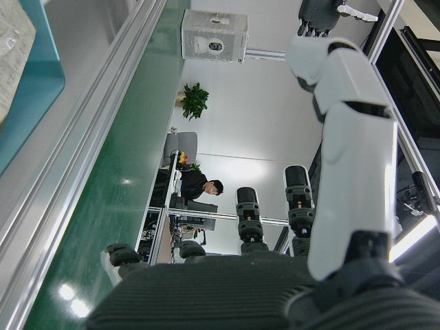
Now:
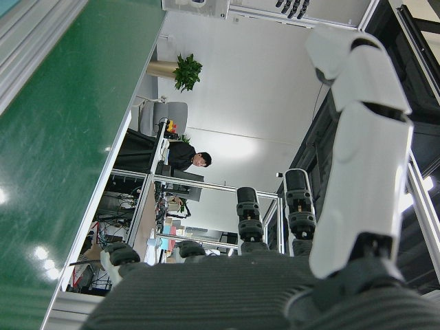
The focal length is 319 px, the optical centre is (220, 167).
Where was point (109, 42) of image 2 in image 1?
[140, 124]
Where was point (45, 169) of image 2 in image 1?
[92, 279]
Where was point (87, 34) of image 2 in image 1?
[123, 129]
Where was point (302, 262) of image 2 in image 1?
on the gripper
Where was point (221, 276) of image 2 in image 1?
on the gripper
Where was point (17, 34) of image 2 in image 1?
[65, 156]
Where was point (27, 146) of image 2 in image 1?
[77, 267]
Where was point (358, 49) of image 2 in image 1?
moved
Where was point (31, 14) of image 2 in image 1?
[76, 130]
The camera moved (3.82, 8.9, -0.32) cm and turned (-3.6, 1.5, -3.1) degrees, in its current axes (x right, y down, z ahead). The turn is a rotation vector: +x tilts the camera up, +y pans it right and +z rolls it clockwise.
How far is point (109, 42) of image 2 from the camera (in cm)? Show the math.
Match in image 1: (140, 124)
Lens distortion: small
Corrected for the turn = (140, 124) rotated by (3.6, -1.5, 3.1) degrees = (133, 98)
Shift in y = 98 − 42 = 56 px
Pixels from centre = 98 − 167 = -69 px
Depth = (focal length × move down − pixels from centre × move ahead) / shift = (319 × 8.9 − (-69) × (-0.32)) / 56 = (2839.1 − 22.08) / 56 = 2817.02 / 56 = 50.3 cm
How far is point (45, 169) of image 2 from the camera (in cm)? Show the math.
Match in image 1: (92, 279)
Lens distortion: small
Corrected for the turn = (92, 279) rotated by (3.6, -1.5, 3.1) degrees = (79, 251)
Shift in y = 251 − 169 = 82 px
Pixels from centre = 251 − 167 = 84 px
Depth = (focal length × move down − pixels from centre × move ahead) / shift = (319 × 8.9 − 84 × (-0.32)) / 82 = (2839.1 − (-26.88)) / 82 = 2865.98 / 82 = 35.0 cm
